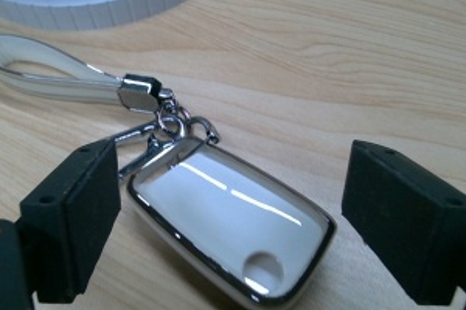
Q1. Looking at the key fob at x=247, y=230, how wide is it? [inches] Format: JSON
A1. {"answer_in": 1.6}

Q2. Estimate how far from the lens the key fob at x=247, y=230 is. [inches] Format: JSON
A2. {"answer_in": 4.3}

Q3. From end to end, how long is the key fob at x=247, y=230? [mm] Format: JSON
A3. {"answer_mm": 68}

